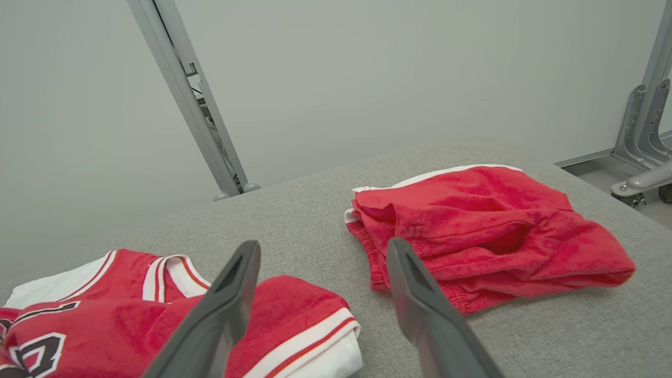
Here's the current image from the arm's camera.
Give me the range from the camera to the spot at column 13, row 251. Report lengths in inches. Roughly 25.1 inches from the viewpoint.
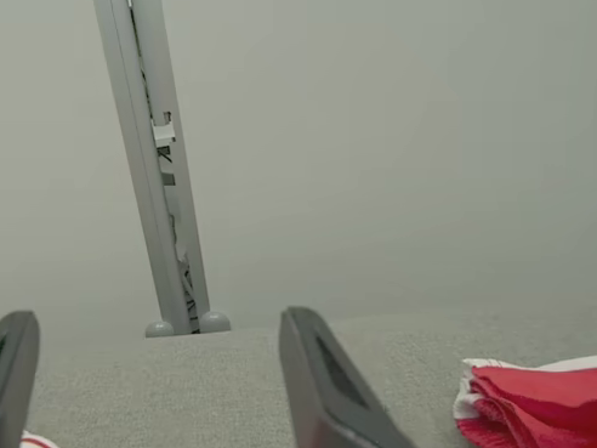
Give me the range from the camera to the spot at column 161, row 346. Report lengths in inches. Roughly 17.9 inches from the viewpoint.
